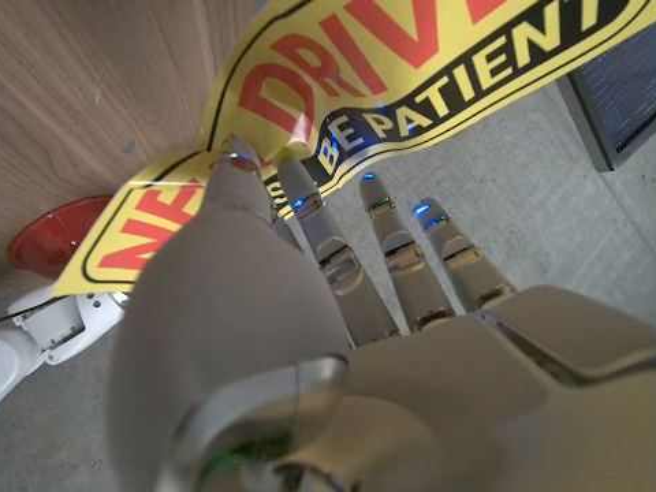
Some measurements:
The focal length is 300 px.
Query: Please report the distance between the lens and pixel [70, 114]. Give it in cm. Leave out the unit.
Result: 30.3
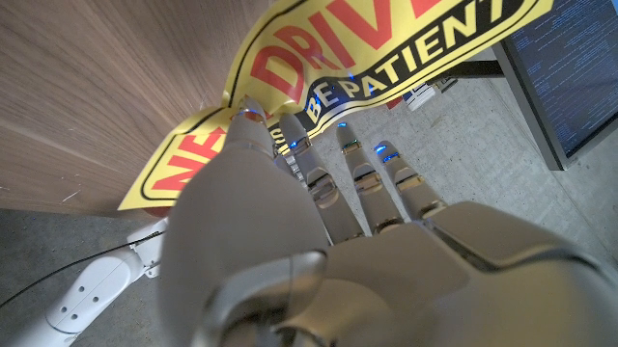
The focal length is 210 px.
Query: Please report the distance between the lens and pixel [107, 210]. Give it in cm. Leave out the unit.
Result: 41.4
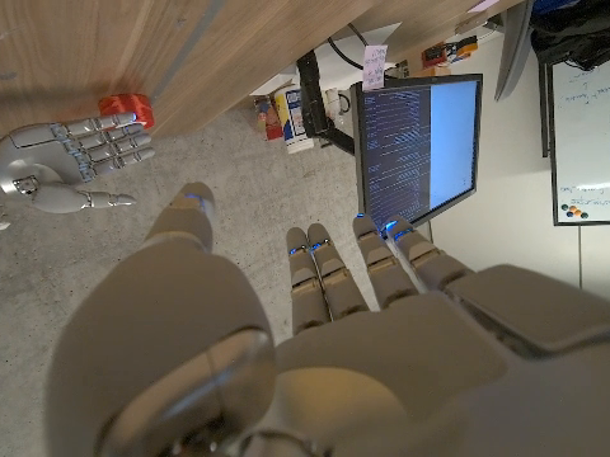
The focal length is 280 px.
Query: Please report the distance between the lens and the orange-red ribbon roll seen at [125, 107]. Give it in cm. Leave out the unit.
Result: 51.9
